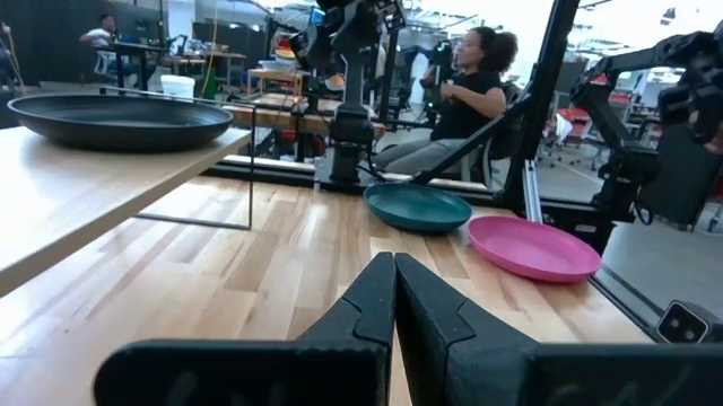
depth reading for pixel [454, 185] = 81.7 cm.
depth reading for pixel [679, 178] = 333.5 cm.
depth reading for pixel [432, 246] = 57.4 cm.
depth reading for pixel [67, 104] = 39.7 cm.
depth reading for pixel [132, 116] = 43.8 cm.
